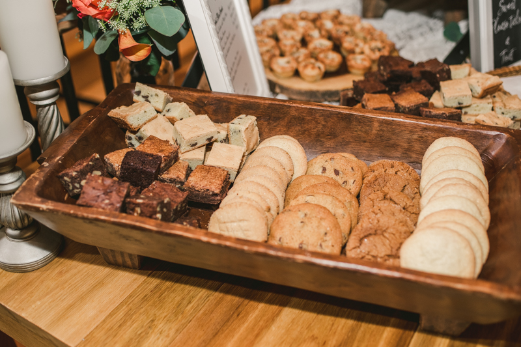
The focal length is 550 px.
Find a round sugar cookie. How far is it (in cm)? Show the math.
Location: (438, 252)
Edge pixels: (401, 247), (475, 259)
Apparent size = sqrt((475 - 401)**2 + (259 - 247)**2) = 75 px
Actual size ~ 7.6 cm
Depth = focal length * actual size / apparent size = 550 * 7.6 / 75 = 55.7 cm
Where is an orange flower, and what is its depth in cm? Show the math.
Location: (132, 47)
Edge pixels: (118, 36), (146, 56)
Apparent size = sqrt((146 - 118)**2 + (56 - 36)**2) = 34 px
Actual size ~ 4.6 cm
Depth = focal length * actual size / apparent size = 550 * 4.6 / 34 = 74.4 cm
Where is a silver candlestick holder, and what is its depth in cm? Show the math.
Location: (46, 103)
Edge pixels: (44, 77), (48, 146)
Apparent size = sqrt((48 - 44)**2 + (146 - 77)**2) = 69 px
Actual size ~ 9.3 cm
Depth = focal length * actual size / apparent size = 550 * 9.3 / 69 = 74.1 cm
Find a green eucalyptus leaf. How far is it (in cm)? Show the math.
Location: (165, 19)
Edge pixels: (144, 15), (183, 23)
Apparent size = sqrt((183 - 144)**2 + (23 - 15)**2) = 40 px
Actual size ~ 5.3 cm
Depth = focal length * actual size / apparent size = 550 * 5.3 / 40 = 72.9 cm
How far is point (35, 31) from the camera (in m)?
0.673
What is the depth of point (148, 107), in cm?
76.7
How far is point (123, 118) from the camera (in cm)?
75.2
